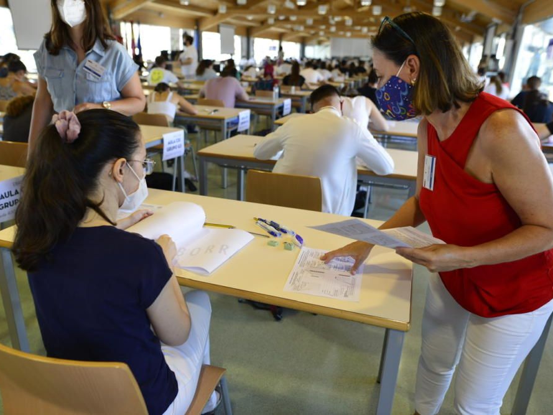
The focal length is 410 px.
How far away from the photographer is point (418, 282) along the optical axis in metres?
2.57

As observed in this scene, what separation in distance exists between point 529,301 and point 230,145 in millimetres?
2263

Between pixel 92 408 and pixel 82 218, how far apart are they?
371 millimetres

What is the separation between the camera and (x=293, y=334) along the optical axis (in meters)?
2.06

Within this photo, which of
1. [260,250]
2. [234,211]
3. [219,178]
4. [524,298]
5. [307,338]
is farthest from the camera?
[219,178]

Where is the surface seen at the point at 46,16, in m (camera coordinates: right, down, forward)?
(-4.60, -3.83, 8.23)

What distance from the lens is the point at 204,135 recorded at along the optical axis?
255 inches

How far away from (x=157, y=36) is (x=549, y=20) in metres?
11.3

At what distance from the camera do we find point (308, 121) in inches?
82.1

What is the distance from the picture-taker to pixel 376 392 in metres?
1.72

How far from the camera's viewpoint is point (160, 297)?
86 cm

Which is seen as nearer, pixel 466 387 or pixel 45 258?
pixel 45 258

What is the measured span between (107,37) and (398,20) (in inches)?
56.9

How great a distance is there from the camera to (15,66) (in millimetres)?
4513

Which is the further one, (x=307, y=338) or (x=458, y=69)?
(x=307, y=338)

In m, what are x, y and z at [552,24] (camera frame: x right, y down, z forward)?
(5.51, -3.65, 8.22)

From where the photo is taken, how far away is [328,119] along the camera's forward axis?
2045 millimetres

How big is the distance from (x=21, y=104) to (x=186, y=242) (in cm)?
225

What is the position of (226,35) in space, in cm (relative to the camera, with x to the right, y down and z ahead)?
(-211, -720, 1723)

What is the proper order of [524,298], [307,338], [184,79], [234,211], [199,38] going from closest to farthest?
[524,298], [234,211], [307,338], [184,79], [199,38]

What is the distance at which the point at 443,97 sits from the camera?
3.15ft

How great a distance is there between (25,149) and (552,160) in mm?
4281
